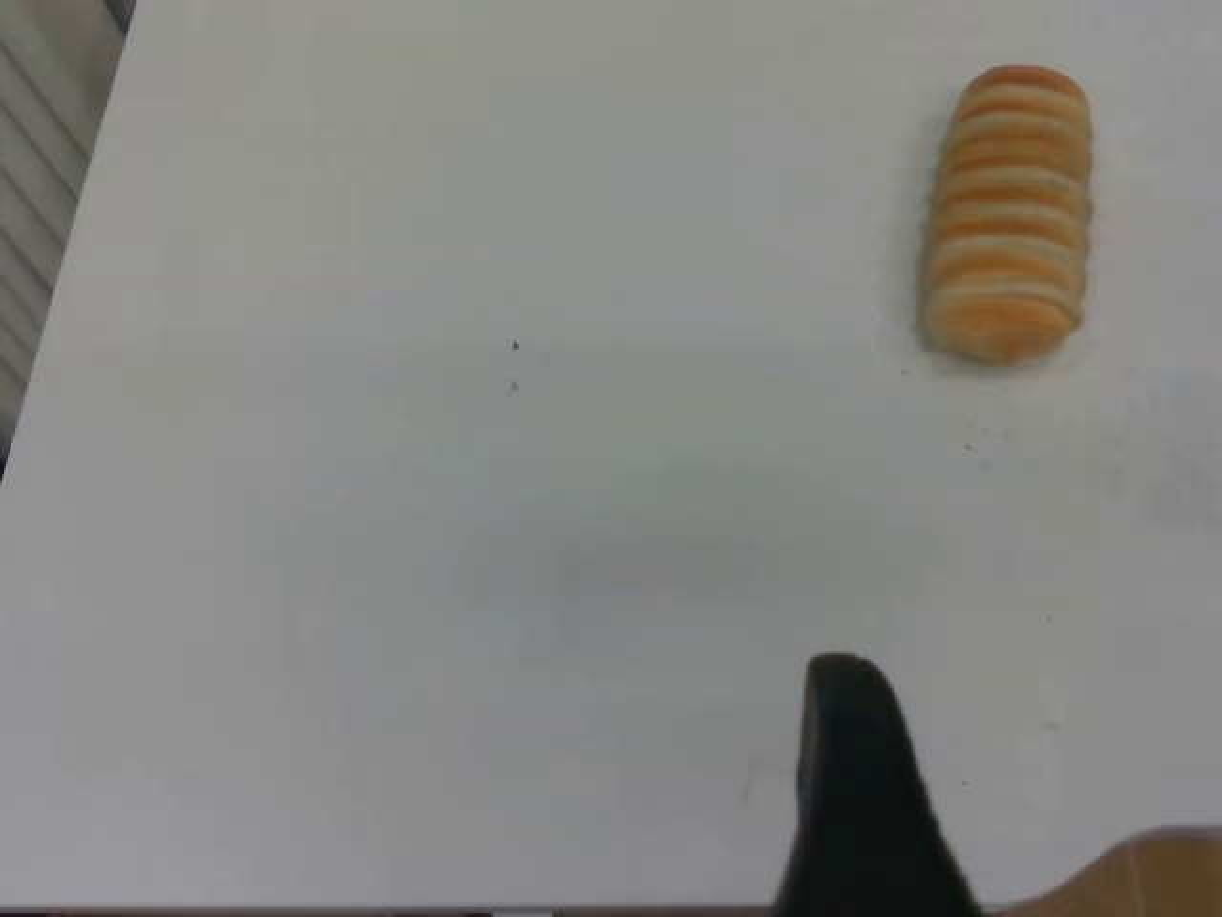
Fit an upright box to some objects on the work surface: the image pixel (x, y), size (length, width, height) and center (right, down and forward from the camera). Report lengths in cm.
- brown bread roll: [1007, 247]; [14.0, 6.1, 4.1]; [16.7, -10.1, 50.0] cm

